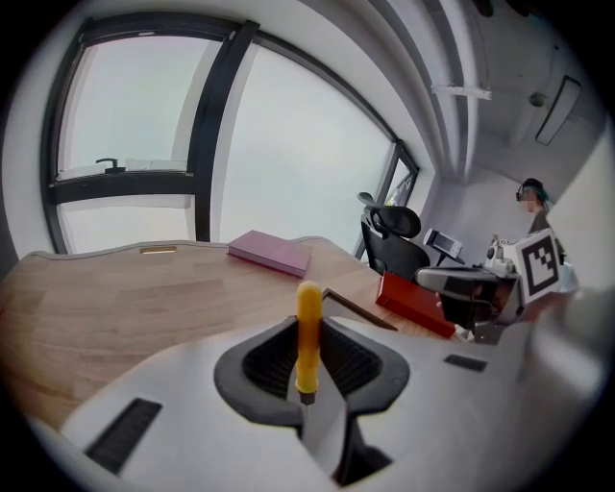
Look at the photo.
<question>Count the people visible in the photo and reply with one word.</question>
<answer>One</answer>
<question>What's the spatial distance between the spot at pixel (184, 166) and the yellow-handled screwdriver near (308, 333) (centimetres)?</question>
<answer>Around 81.1 centimetres, point to point.</answer>
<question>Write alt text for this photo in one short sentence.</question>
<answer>A gripper holds a yellow-handled tool above a wooden table in a room with large frosted windows.</answer>
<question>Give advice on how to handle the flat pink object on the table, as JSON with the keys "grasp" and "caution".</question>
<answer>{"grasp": "Grip it by opposite edges and lift it level.", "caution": "Avoid squeezing hard enough to dent its corners."}</answer>
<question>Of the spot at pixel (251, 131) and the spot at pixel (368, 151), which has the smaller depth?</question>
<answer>The spot at pixel (251, 131) is closest.</answer>
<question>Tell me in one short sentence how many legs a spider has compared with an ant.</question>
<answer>A spider has eight legs, while an ant has six.</answer>
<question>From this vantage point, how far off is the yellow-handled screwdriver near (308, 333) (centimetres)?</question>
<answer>Its depth is about 9.8 centimetres.</answer>
